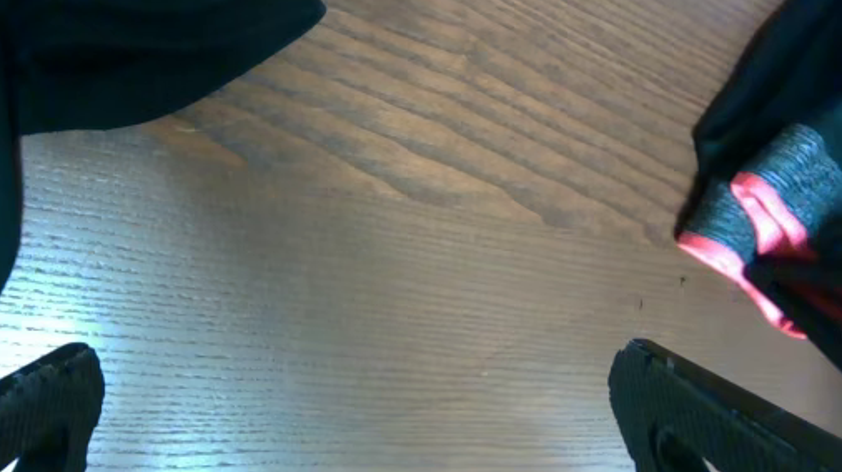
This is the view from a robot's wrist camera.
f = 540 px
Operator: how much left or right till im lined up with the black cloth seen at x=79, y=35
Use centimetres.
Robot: left 8.7cm
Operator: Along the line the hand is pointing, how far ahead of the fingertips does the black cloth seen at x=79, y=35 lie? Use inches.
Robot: 3.9in
